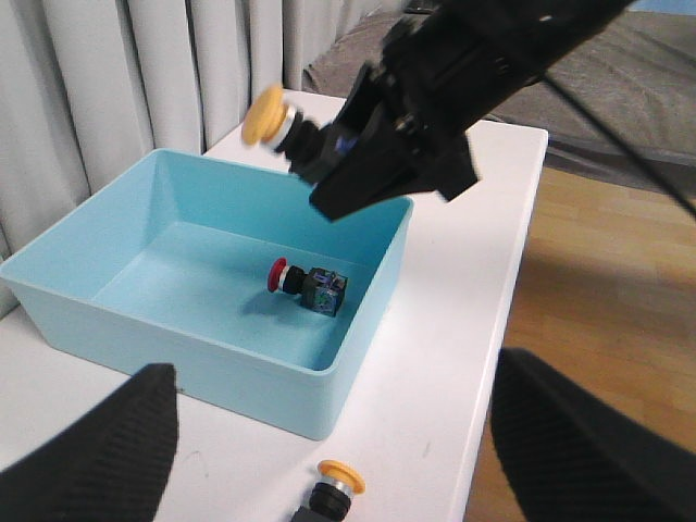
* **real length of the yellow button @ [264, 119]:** 4 centimetres
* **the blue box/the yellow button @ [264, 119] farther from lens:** the blue box
